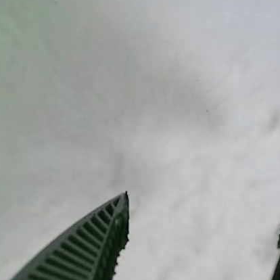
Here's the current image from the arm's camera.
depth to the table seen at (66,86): 15cm.
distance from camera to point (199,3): 16cm.
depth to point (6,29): 15cm.
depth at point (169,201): 16cm.
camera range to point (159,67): 16cm.
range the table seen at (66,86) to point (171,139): 6cm.
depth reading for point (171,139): 16cm.
